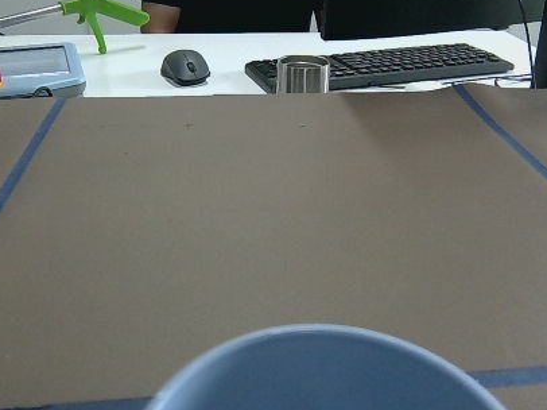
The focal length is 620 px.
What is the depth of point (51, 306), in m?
0.322
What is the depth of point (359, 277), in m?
0.351
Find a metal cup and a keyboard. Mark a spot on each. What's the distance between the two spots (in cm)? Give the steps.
Metal cup: at (302, 73), depth ≈ 66.1 cm
Keyboard: at (390, 66), depth ≈ 101.5 cm
Offset in the image plane ≈ 16.8 cm
Depth offset = 101.5 − 66.1 = 35.4 cm
Distance = √(offset in the image plane² + depth offset²) = √(16.8² + 35.4²) = 39.2 cm
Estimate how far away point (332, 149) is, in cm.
51.1
